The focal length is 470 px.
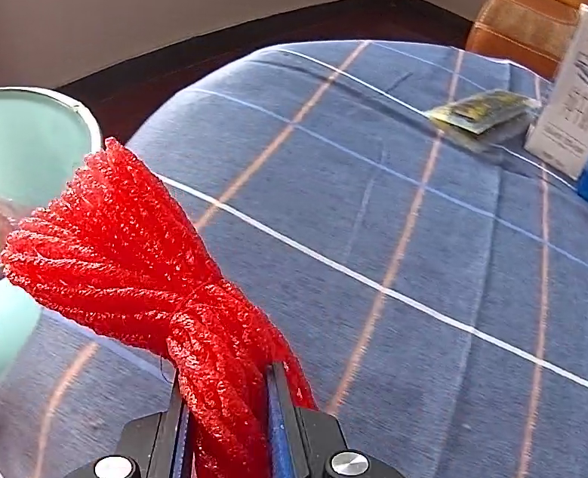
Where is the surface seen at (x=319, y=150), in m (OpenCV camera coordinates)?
(0.016, -0.054, 0.283)

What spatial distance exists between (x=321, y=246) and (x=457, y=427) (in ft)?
0.350

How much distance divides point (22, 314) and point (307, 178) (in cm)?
17.7

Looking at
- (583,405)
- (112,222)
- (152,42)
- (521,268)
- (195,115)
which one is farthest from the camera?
(152,42)

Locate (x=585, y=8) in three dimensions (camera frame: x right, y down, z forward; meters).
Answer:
(0.219, -0.167, 0.261)

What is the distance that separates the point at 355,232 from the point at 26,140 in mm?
274

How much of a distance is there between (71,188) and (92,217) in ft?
0.049

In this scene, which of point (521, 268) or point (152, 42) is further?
point (152, 42)

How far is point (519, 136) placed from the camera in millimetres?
360

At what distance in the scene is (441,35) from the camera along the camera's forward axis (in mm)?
2308

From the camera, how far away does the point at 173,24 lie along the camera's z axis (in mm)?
1441

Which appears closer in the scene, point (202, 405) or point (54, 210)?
point (202, 405)

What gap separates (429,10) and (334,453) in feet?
9.090

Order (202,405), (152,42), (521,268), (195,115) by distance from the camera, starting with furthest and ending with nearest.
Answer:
1. (152,42)
2. (195,115)
3. (521,268)
4. (202,405)

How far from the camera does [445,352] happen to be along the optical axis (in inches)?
7.92

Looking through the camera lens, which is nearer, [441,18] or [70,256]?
[70,256]

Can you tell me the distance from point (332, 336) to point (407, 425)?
5.0 centimetres

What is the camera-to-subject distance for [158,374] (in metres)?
0.160

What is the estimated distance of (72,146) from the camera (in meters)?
0.314

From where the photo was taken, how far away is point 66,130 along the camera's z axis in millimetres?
307

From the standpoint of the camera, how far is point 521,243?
265 mm

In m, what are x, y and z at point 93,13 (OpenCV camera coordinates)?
(-0.561, -0.676, 1.163)

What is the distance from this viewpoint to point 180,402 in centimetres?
9.7
